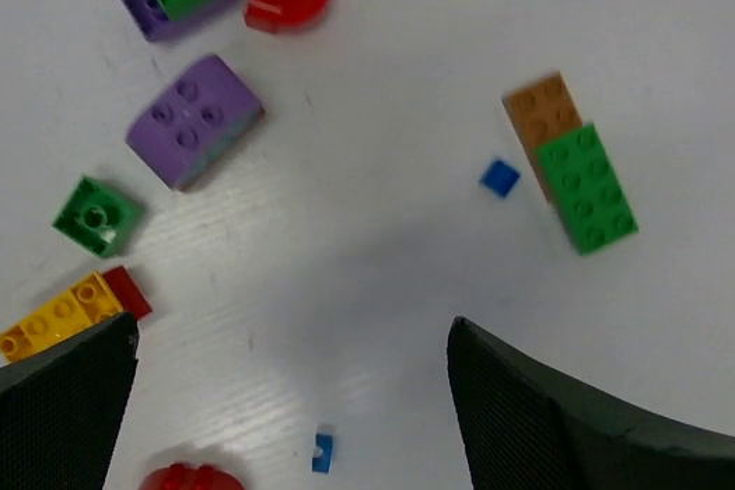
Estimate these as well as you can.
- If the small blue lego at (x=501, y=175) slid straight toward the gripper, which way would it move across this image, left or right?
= left
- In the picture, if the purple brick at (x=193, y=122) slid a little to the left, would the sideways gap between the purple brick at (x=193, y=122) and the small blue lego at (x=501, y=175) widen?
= yes
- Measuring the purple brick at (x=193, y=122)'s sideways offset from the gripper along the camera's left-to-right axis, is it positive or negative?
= negative
